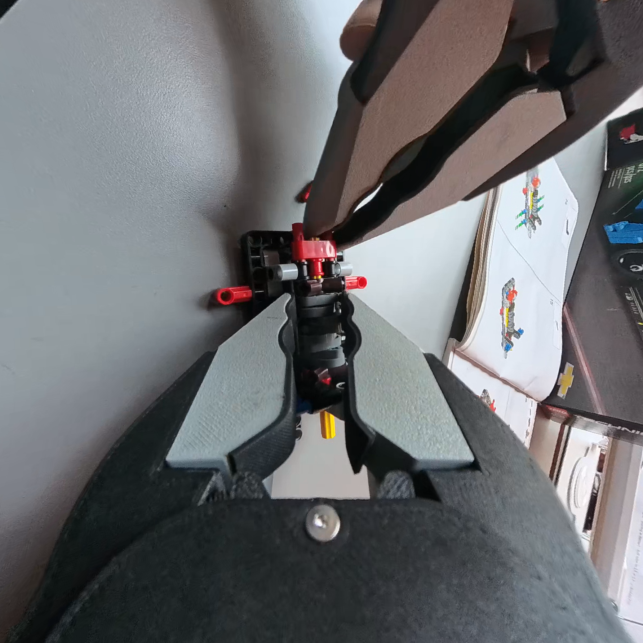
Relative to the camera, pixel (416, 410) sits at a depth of 0.075 m.
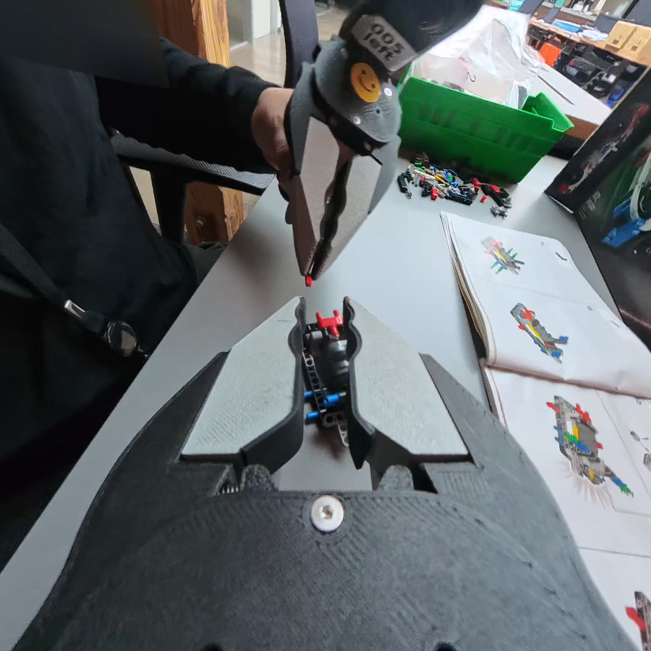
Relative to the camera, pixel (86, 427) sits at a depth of 0.218 m.
